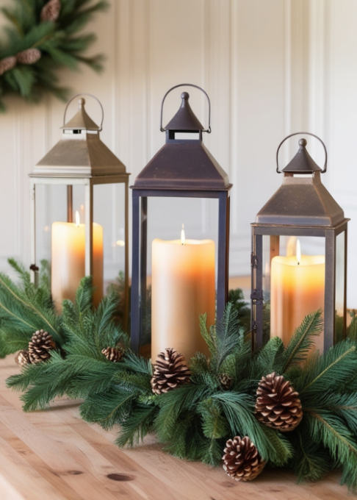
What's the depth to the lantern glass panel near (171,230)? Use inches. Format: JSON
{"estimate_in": 52.2}
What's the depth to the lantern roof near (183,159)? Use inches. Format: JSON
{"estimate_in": 50.8}
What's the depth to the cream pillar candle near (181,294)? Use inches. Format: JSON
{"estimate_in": 51.0}
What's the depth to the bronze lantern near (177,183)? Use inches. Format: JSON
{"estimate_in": 50.2}
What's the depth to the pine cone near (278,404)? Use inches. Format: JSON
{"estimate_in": 44.6}
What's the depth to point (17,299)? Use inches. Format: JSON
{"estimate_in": 58.7}
